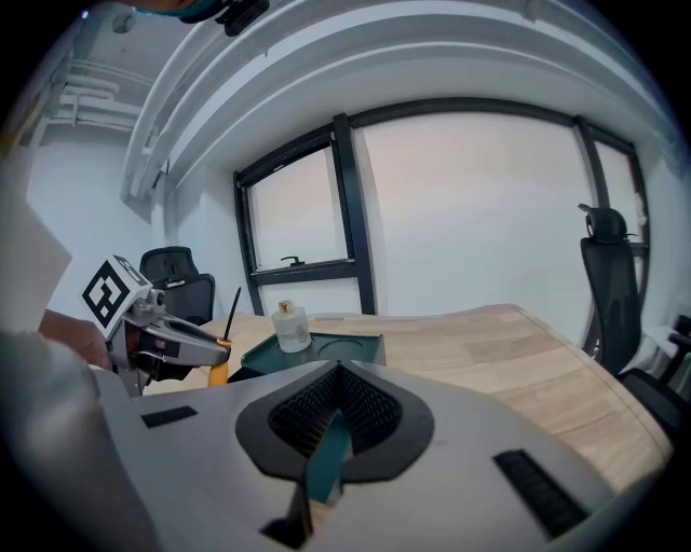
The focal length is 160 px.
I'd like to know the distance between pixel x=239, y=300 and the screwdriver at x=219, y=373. They're about 1070 millimetres apart.
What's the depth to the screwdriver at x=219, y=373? Roughly 162 millimetres from the viewpoint.
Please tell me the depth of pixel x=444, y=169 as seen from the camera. The depth is 666 millimetres.
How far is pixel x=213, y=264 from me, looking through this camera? 892 millimetres or so.
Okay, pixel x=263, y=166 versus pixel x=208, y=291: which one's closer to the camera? Pixel x=208, y=291 is closest.
